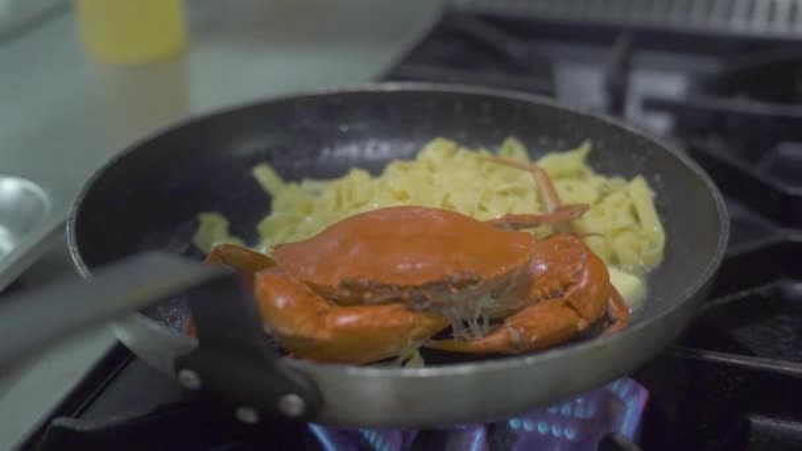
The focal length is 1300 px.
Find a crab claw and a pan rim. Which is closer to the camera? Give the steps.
Crab claw: pixel (553, 303), depth ≈ 58.0 cm
Pan rim: pixel (451, 367), depth ≈ 49.3 cm
Comparison: 49.3 < 58.0
Closer: pan rim
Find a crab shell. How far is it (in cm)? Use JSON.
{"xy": [413, 261], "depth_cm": 55.6}
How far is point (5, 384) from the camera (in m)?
0.591
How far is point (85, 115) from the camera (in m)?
0.849
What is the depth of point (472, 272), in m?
0.558
